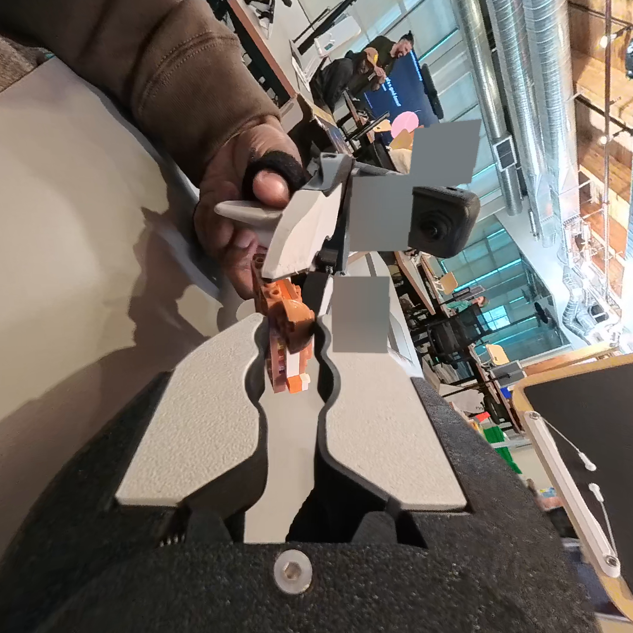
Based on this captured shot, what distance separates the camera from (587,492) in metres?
0.472

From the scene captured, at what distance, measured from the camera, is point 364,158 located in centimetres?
280.6

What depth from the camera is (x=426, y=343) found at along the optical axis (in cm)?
491.9

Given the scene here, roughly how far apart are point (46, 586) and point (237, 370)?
58mm

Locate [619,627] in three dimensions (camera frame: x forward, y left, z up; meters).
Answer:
(1.207, -1.090, -1.136)

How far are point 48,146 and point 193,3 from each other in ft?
0.456

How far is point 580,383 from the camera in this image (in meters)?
0.561

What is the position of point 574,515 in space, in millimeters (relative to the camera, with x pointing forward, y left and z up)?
(455, -344, -270)

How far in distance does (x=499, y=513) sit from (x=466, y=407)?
4626mm

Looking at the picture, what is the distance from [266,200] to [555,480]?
565mm

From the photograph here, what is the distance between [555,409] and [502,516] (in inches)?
23.78

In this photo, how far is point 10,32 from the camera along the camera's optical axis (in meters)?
0.224

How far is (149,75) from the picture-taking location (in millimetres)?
236

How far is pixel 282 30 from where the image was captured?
7.292 ft

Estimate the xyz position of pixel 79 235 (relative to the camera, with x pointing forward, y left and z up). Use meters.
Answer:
(0.173, 0.128, 0.042)

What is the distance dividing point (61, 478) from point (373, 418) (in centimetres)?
6.8

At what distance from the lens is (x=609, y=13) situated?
3525 mm

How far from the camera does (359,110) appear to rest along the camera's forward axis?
4.017 meters
